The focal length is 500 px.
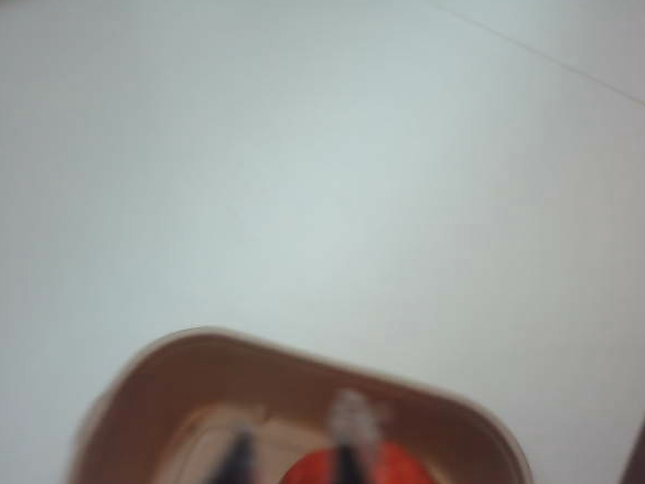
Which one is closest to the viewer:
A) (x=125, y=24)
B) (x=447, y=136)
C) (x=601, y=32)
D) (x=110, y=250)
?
(x=110, y=250)

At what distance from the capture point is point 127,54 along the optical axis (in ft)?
1.338

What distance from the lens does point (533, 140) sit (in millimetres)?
395

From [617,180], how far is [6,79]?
0.462m

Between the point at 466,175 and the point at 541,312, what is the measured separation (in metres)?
0.115

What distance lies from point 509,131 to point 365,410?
0.266 metres

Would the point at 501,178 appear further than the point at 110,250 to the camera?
Yes

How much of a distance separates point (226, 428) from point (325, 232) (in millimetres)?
133

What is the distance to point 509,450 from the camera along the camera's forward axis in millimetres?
208

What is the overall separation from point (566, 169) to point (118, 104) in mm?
337

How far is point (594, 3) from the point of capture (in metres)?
0.544

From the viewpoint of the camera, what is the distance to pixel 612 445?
0.258 m

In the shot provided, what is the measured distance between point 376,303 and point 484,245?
8.9 cm

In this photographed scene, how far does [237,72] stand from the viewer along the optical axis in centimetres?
40.9

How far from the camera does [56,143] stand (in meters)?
0.345

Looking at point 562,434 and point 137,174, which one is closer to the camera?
point 562,434

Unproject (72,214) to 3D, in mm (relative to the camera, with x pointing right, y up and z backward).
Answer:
(-152, 17, -313)

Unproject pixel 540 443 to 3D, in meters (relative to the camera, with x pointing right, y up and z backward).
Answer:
(0.113, -0.105, -0.256)

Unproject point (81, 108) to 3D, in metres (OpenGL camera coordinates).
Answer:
(-0.172, 0.095, -0.367)

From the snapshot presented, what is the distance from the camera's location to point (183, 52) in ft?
1.370

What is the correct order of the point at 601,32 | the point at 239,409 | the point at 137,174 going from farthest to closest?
the point at 601,32 → the point at 137,174 → the point at 239,409

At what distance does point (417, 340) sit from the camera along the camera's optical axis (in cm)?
28.4
